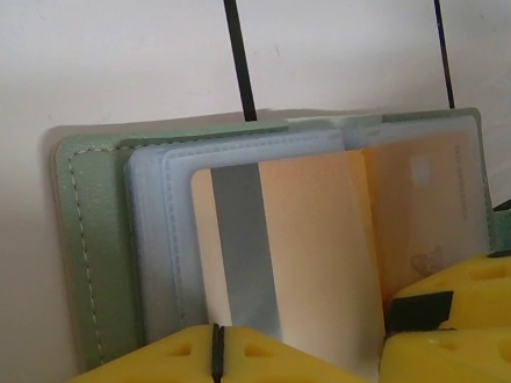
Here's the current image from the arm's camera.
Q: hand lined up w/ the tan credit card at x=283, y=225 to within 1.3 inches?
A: yes
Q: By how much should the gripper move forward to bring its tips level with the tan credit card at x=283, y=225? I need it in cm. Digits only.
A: 2.4
